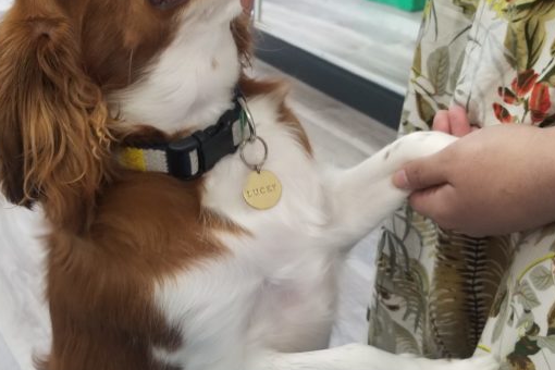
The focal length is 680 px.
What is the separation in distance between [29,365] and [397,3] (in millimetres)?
2688

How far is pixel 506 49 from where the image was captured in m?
0.85

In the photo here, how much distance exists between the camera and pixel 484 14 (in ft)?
2.89

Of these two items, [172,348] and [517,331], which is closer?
[517,331]

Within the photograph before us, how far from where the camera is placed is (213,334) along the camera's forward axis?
3.31ft

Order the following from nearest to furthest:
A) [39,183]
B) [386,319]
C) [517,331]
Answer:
[517,331] → [39,183] → [386,319]

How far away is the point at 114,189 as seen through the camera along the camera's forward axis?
1049mm

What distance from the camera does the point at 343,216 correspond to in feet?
3.88

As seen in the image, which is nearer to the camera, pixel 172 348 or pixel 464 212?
pixel 464 212

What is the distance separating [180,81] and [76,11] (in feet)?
0.60

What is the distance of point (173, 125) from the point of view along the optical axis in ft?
3.52

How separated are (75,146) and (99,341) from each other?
1.03 ft

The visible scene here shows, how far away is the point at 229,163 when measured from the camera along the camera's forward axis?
42.5 inches

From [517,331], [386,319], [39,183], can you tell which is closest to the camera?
[517,331]

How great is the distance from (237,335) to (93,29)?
1.67ft

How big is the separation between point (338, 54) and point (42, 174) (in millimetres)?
2488

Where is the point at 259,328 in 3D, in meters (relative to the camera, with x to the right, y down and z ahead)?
(-0.03, 0.23, 1.08)

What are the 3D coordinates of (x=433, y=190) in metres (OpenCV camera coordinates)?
(0.21, 0.01, 0.93)

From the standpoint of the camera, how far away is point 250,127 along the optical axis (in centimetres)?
112

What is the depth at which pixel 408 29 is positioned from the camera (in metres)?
3.53

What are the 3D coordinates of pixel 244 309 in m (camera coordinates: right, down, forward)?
(-0.05, 0.19, 1.04)

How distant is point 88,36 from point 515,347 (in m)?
0.73

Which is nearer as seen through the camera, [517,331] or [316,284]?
[517,331]
